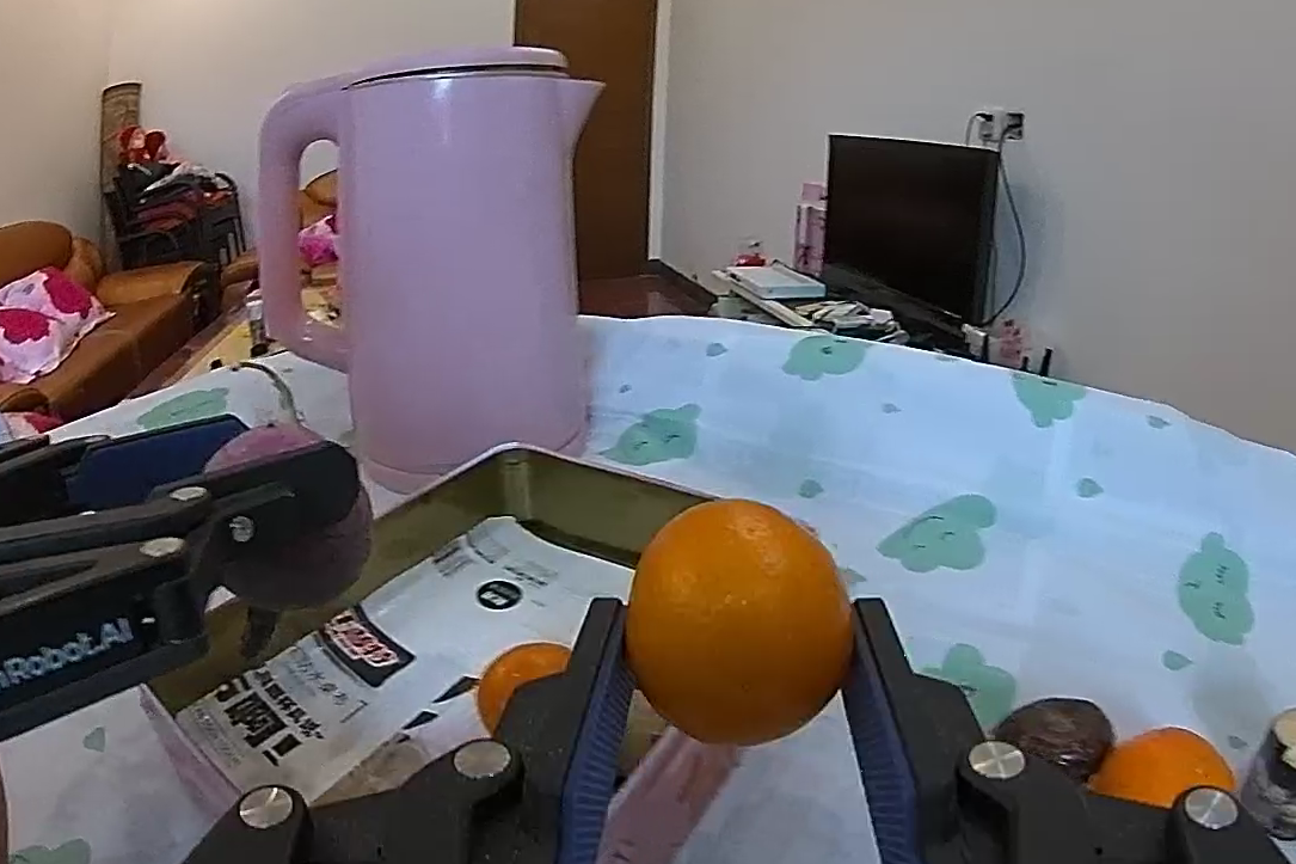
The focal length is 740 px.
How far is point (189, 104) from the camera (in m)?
3.082
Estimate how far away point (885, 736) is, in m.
0.085
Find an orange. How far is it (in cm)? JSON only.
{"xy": [738, 629], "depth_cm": 9.9}
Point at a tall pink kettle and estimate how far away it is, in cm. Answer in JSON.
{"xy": [460, 348], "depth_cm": 35.1}
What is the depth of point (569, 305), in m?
0.394
